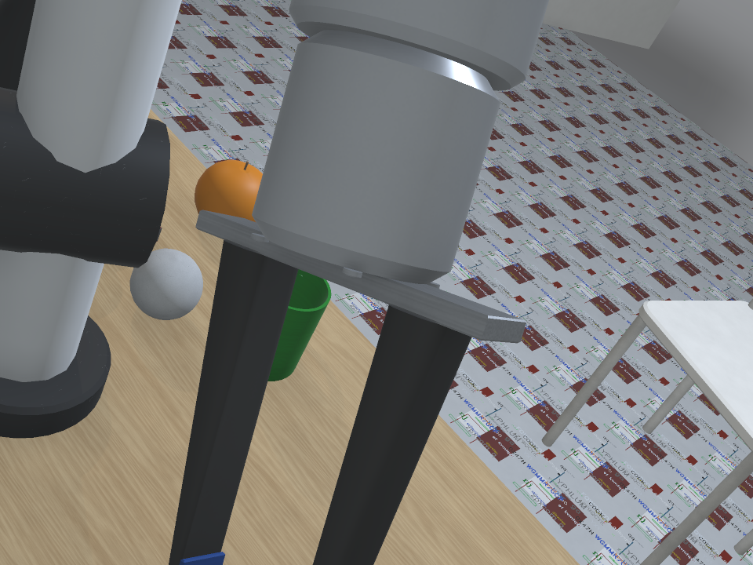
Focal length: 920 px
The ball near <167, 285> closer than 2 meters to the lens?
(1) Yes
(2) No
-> 1
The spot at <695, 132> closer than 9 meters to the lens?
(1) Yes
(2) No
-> 1
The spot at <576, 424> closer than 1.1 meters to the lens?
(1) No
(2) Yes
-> 1
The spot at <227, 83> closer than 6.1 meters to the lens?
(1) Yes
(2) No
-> 1
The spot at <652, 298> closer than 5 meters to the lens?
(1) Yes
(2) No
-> 1
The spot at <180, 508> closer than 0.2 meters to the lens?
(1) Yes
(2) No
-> 2
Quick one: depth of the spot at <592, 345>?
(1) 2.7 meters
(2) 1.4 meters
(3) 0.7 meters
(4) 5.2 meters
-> 1
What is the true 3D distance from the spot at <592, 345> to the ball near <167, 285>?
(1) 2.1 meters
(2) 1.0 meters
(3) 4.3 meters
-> 1
